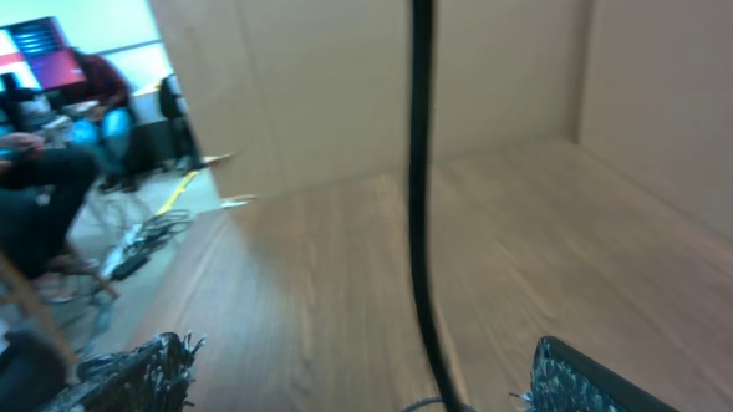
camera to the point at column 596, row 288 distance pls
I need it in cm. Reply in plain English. The point at column 596, row 288 has a depth from the camera of 48.2 centimeters.
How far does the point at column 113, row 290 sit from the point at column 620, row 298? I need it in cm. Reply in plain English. The estimated distance from the point at column 113, row 290 to the point at column 620, row 298 is 227.2 centimeters.
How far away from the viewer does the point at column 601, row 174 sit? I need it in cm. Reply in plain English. Along the camera's viewing axis, the point at column 601, row 174 is 70.9 centimeters out.
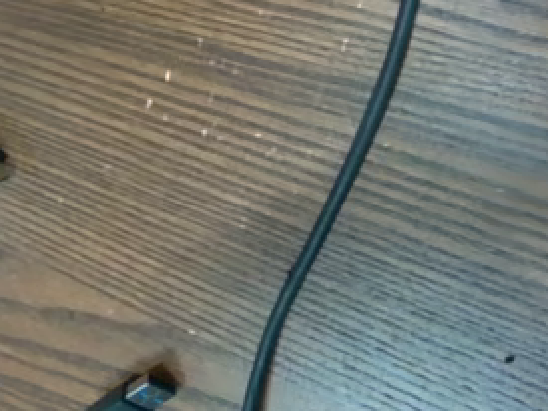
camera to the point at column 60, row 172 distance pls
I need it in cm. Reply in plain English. The point at column 60, row 172 has a depth from the camera of 21.3 centimeters.
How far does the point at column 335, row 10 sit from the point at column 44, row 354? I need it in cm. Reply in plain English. The estimated distance from the point at column 335, row 10 to the point at column 44, row 354 is 16.2 centimeters.
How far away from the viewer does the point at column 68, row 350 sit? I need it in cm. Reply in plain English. Along the camera's viewing axis, the point at column 68, row 350 is 23.0 centimeters out.
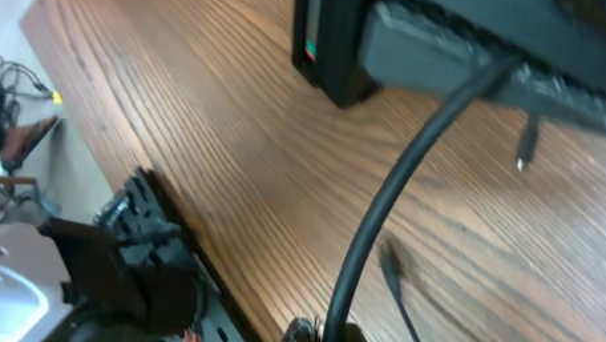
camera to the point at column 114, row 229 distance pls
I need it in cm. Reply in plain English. The point at column 114, row 229 has a depth from the camera of 45.3 centimeters.
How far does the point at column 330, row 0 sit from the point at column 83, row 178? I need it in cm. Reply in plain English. The estimated distance from the point at column 330, row 0 to the point at column 83, row 178 is 197.9 centimeters.
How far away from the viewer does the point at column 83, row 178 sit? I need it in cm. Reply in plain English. Along the camera's viewing axis, the point at column 83, row 178 is 186.0 centimeters out.
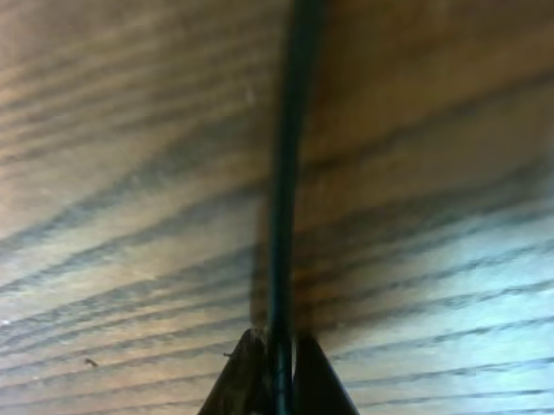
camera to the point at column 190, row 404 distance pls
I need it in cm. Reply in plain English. The point at column 190, row 404 has a depth from the camera of 12.4 centimeters.
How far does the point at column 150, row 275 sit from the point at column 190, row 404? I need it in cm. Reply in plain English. The estimated distance from the point at column 150, row 275 to the point at column 190, row 404 is 4.5 centimeters.
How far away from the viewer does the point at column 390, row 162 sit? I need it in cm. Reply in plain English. Along the camera's viewing axis, the point at column 390, row 162 is 7.2 centimeters out.
